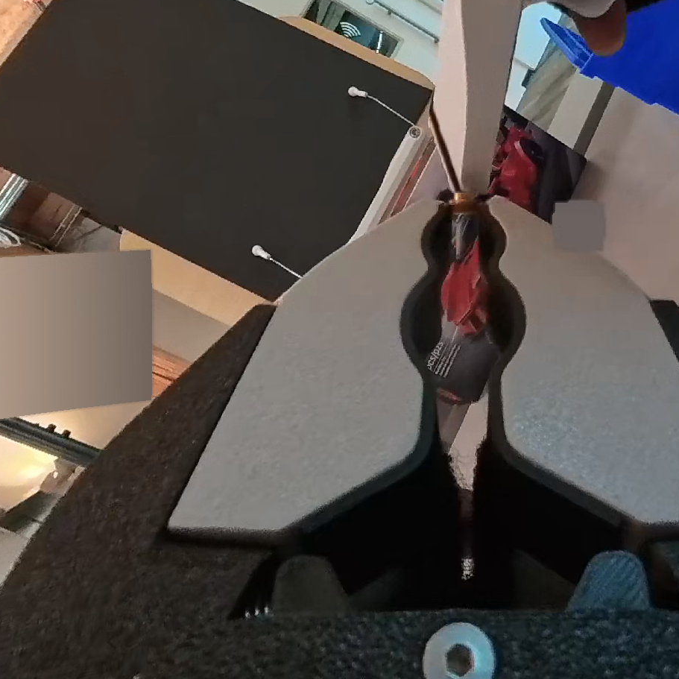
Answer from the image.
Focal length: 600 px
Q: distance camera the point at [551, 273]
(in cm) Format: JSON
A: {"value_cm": 9.6}
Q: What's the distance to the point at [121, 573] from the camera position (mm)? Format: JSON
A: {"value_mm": 71}
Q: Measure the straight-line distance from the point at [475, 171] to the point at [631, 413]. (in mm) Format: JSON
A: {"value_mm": 68}
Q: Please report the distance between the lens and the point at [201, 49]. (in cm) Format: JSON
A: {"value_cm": 66.8}
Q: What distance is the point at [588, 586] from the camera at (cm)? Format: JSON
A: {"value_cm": 5.9}
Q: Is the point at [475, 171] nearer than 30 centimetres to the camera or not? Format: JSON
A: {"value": true}
